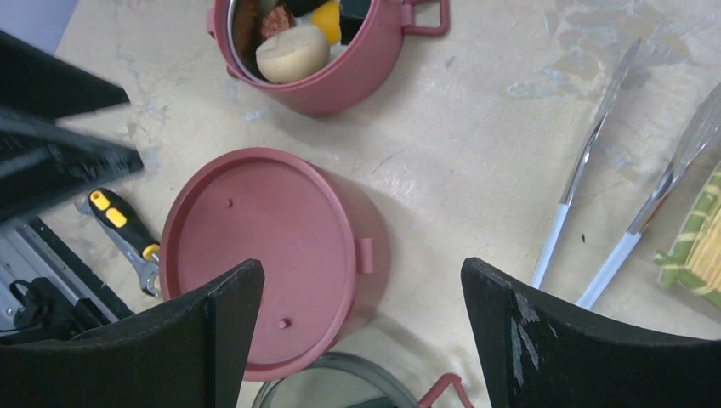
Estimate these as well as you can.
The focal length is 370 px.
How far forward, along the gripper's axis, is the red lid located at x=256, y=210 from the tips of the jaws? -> About 84 mm.
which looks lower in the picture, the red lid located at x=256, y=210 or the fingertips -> The fingertips.
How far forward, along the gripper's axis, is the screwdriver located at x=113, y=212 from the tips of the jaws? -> About 177 mm.
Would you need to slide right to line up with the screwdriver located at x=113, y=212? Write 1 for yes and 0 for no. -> 0
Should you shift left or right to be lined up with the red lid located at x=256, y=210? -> Left.
